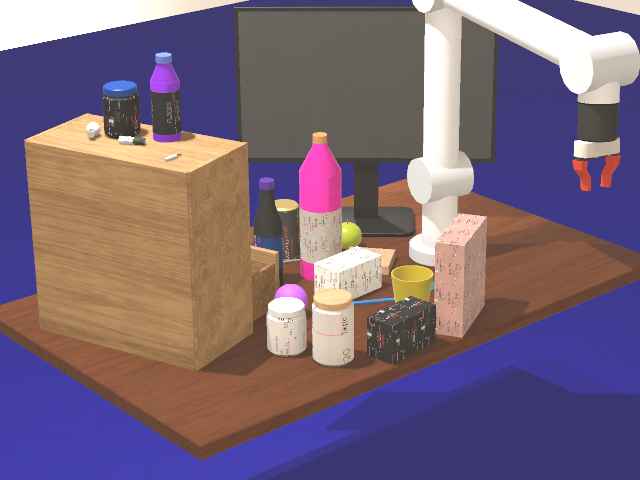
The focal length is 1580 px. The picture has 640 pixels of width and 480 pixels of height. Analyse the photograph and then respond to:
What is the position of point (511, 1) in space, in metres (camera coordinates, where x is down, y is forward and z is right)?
(-0.457, 3.026, 0.367)

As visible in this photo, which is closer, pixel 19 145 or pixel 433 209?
pixel 433 209

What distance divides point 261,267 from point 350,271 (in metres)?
0.185

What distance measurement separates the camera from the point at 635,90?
696.8cm

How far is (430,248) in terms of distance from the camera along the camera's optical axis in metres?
3.394

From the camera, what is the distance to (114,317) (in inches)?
118.29

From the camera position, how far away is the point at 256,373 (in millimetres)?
2931

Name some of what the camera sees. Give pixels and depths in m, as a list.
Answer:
- jar [121, 109]: 2.950 m
- box [349, 272]: 3.205 m

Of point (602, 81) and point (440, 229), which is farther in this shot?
point (440, 229)

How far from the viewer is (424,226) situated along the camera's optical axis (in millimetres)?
3398

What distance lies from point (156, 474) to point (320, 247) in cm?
96.1

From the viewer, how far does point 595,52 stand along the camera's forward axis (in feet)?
9.164

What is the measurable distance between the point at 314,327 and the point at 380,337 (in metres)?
0.126

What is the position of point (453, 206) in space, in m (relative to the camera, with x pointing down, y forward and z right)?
(-0.072, 3.371, 0.285)

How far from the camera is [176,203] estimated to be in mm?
2831

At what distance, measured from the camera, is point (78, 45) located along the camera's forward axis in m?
7.770

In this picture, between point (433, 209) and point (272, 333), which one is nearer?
point (272, 333)

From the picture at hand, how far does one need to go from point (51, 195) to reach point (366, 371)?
68.0 centimetres
